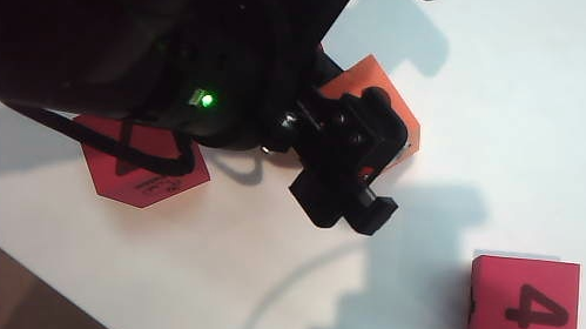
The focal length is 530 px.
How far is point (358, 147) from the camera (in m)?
0.205
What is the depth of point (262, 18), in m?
0.190
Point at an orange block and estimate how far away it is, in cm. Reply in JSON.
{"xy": [366, 74], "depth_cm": 30.2}
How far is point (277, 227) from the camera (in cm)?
34.7
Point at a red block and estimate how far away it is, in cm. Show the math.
Location: (524, 300)
Opposite edges: (473, 302), (577, 311)
Size in the image = √((577 - 473)² + (311 - 302)²) = 104 px
Actual size ≈ 5.3 cm
Distance = focal length · actual size / size in the image = 530 · 5.3 / 104 = 27.0 cm
